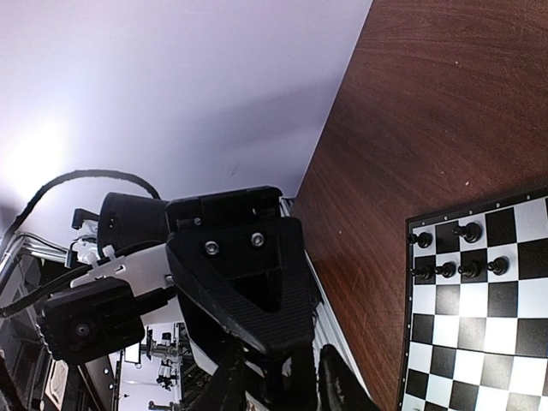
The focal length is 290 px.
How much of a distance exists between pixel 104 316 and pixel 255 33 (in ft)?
1.748

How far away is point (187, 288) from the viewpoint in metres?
0.114

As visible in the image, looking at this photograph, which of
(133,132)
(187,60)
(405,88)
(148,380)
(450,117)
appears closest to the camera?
(450,117)

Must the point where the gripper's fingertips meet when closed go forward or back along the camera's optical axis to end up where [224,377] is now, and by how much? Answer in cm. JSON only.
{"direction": "back", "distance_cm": 2.1}

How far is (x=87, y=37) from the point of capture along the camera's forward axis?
0.415 meters

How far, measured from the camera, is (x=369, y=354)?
350mm

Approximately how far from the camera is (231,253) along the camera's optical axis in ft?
0.423

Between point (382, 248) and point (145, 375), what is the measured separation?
3772 millimetres

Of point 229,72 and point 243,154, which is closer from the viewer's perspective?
point 229,72

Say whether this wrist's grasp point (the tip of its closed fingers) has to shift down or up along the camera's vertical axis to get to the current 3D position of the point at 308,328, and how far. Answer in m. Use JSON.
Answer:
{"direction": "up", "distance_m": 0.017}

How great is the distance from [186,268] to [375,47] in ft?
1.624

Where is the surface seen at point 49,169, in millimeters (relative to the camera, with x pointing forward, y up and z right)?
(546, 79, -551)

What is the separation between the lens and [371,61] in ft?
1.487

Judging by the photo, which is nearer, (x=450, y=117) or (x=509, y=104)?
(x=509, y=104)

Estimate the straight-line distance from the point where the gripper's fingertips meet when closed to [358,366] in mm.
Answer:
347

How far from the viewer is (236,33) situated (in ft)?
1.593

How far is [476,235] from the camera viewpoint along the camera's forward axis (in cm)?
22.3

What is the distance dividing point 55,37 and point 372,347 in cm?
77.5

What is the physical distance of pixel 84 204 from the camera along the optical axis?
617 millimetres

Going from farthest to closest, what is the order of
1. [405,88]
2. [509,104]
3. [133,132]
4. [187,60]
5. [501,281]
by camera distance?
1. [133,132]
2. [187,60]
3. [405,88]
4. [509,104]
5. [501,281]

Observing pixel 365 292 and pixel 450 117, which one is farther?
pixel 365 292

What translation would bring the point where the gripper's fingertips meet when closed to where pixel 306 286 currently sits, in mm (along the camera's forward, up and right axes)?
(8, 25, 8)

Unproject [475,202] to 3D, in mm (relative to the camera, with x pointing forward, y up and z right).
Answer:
(241, 1, 194)

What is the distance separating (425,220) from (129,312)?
292 millimetres

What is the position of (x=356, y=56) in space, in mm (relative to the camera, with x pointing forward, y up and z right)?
(498, 283, 151)

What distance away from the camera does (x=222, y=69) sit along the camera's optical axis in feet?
1.691

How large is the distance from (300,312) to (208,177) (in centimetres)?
58.6
